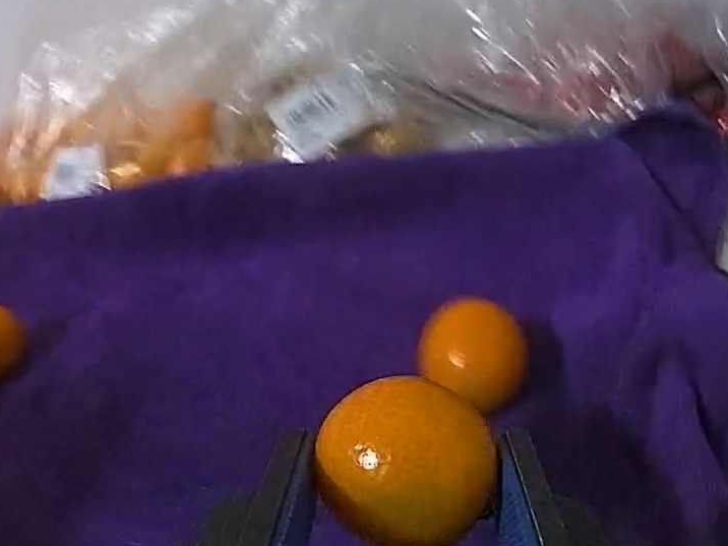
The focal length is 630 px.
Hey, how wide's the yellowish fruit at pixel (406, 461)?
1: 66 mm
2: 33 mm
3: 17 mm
2
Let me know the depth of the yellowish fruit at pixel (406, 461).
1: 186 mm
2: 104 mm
2
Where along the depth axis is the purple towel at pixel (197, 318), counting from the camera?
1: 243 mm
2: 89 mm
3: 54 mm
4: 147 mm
1
